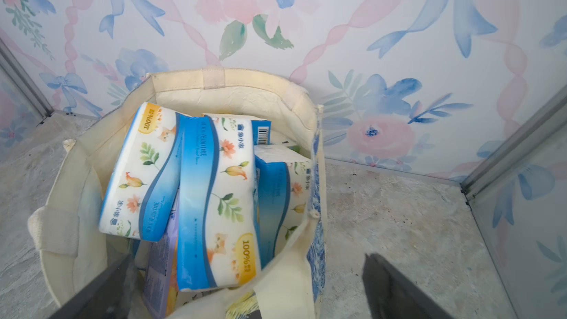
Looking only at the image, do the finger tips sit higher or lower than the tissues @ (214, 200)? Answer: The finger tips are lower in the image.
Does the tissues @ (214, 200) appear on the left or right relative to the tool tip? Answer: Relative to my fingers, the tissues @ (214, 200) is on my left.
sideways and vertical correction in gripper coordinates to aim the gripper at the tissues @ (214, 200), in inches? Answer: The in-plane displacement from the gripper axis to the tissues @ (214, 200) amounts to 1.4 in left and 1.9 in down.
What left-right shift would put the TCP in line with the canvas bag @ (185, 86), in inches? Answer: Measured left/right from the fingertips, the canvas bag @ (185, 86) sits 4.4 in left.
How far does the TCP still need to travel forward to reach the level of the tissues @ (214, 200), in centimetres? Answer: The approach-axis offset between the TCP and the tissues @ (214, 200) is 9.2 cm.
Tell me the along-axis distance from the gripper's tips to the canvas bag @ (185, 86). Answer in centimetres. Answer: The canvas bag @ (185, 86) lies ahead of the gripper tips, along the gripper axis, by 29.6 cm.
